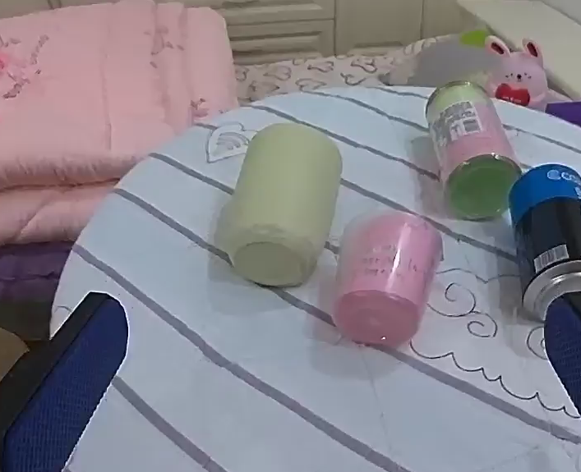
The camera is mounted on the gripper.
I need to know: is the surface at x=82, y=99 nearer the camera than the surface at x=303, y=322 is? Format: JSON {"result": false}
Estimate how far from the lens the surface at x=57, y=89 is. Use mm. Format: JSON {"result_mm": 978}
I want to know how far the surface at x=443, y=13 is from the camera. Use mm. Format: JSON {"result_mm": 2015}
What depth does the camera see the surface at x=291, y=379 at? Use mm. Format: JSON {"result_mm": 301}
